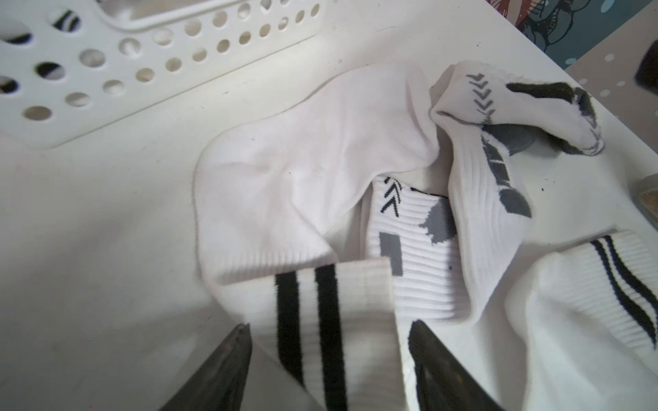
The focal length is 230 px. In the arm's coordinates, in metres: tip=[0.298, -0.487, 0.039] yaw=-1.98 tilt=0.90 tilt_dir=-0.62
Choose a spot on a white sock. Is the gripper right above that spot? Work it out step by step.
White sock: at (581, 306)
Spot straight below the gripper: (326, 330)
Gap right in the picture ≈ 0.174 m
Gap up in the picture ≈ 0.008 m
Picture right, in the arm's axes = (cos(yaw), sin(yaw)) = (cos(-1.98), sin(-1.98)) = (-0.398, -0.917)
Picture up, in the arm's axes = (-sin(yaw), cos(yaw)) = (0.917, -0.398)
Move = gap right * picture right + gap up * picture up = 0.174 * (-0.398, -0.917) + 0.008 * (0.917, -0.398) = (-0.062, -0.163) m
Target = tip + move = (0.298, -0.487) + (-0.062, -0.163) = (0.236, -0.650) m
Distance to move = sqrt((-0.062)^2 + (-0.163)^2) = 0.174 m
Lined up (within 0.02 m)? 0.174 >= 0.02, so no
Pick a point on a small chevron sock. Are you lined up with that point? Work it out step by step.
Small chevron sock: at (494, 112)
Spot straight below the gripper: (326, 330)
Gap right in the picture ≈ 0.121 m
Gap up in the picture ≈ 0.128 m
Picture right, in the arm's axes = (cos(yaw), sin(yaw)) = (cos(-1.98), sin(-1.98)) = (-0.398, -0.917)
Picture up, in the arm's axes = (-sin(yaw), cos(yaw)) = (0.917, -0.398)
Move = gap right * picture right + gap up * picture up = 0.121 * (-0.398, -0.917) + 0.128 * (0.917, -0.398) = (0.069, -0.162) m
Target = tip + move = (0.298, -0.487) + (0.069, -0.162) = (0.367, -0.649) m
Distance to move = sqrt(0.069^2 + (-0.162)^2) = 0.176 m
Lined up (within 0.02 m)? 0.176 >= 0.02, so no
